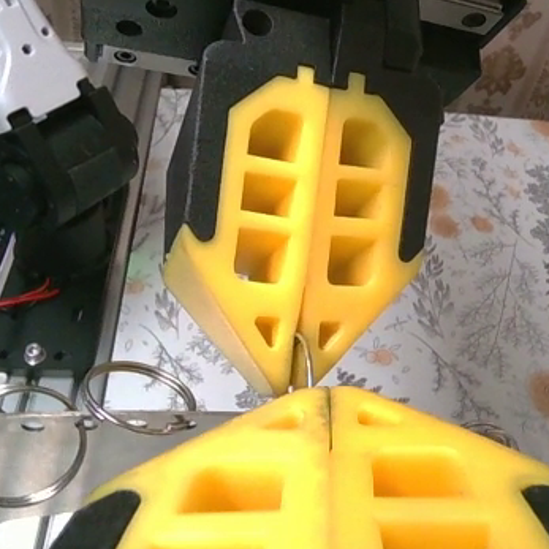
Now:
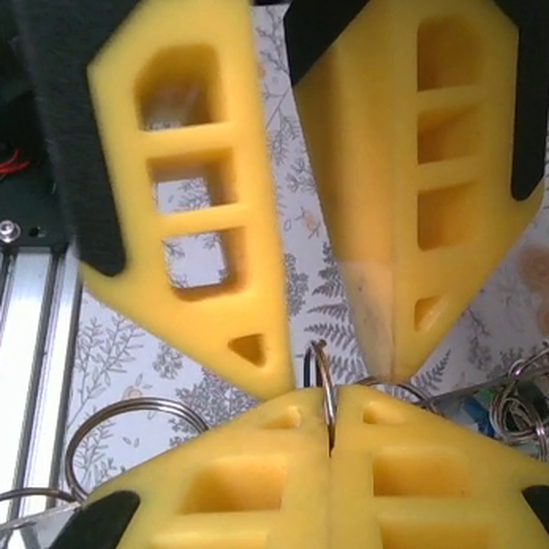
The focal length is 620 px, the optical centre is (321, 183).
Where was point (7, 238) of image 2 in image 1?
[32, 360]
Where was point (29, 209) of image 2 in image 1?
[56, 334]
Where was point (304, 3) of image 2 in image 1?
moved
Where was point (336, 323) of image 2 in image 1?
hidden
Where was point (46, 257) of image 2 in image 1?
[68, 380]
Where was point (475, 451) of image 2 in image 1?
on the gripper
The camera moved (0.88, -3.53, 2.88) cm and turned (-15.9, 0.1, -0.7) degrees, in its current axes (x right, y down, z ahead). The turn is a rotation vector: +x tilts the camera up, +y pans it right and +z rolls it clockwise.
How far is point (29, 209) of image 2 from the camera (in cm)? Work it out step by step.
Match in image 1: (56, 334)
Lens distortion: small
Without the rotation = (56, 334) rotated by (15.9, -0.1, 0.7) degrees = (61, 156)
Shift in y = 156 - 209 = -53 px
Pixels from centre = 156 - 183 = -27 px
Depth = (focal length * move down - pixels from centre * move ahead) / shift = (620 * (-3.53) - (-27) * 2.88) / (-53) = (-2188.6 - (-77.76)) / (-53) = -2110.84 / (-53) = 39.8 cm
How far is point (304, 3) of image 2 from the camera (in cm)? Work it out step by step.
Match in image 1: it moved, so can't triangulate
Estimated depth ~ 12.1 cm
